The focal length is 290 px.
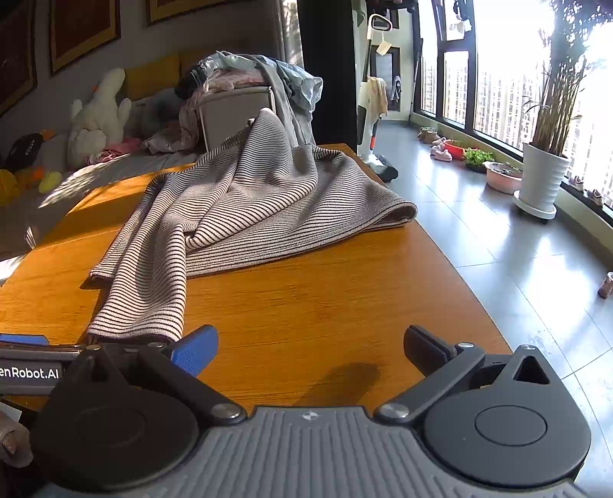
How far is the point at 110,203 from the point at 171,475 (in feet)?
1.790

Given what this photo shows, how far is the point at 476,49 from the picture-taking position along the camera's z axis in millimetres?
1870

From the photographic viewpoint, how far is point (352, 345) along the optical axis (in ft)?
0.580

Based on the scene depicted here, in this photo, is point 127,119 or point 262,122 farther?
point 127,119

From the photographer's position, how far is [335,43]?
1.103 metres

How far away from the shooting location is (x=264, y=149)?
381 mm

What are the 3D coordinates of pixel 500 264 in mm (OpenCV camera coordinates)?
(844, 20, 1061)

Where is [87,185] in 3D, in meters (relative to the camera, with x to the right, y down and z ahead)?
(-0.944, -0.313, 0.918)

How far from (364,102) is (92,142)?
1653mm

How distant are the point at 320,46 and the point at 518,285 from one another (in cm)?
139.1

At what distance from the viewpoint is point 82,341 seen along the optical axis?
0.584 feet

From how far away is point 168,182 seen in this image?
353 millimetres

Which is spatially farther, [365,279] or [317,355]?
[365,279]

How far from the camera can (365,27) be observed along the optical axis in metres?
1.291

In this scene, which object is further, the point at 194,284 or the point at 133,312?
the point at 194,284

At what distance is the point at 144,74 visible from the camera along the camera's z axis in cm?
124.4

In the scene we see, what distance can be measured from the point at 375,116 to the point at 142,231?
5.629 feet

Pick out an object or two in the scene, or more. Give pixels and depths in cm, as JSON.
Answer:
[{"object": "potted plant", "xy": [543, 179], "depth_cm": 120.0}]
